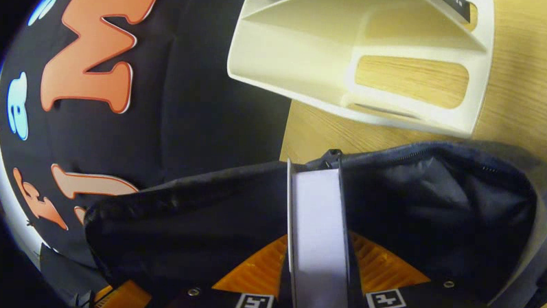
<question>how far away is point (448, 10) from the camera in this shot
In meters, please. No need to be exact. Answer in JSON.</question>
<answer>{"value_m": 0.10}</answer>
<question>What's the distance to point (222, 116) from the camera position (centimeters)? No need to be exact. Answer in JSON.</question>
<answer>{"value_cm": 51}</answer>
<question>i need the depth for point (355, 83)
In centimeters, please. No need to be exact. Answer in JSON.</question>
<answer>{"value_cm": 28}</answer>
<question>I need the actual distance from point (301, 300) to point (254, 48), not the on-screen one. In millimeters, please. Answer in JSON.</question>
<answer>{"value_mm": 294}</answer>
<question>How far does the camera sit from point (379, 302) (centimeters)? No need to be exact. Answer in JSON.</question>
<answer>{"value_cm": 6}</answer>
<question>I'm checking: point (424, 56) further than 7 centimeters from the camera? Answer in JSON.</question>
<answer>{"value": true}</answer>
